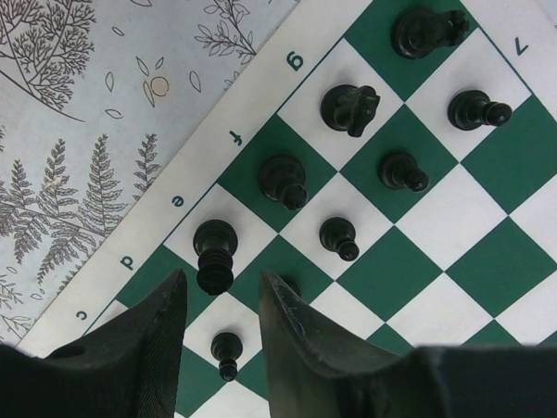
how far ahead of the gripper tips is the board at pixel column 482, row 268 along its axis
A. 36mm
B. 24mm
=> B.
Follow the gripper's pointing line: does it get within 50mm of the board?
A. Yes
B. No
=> B.
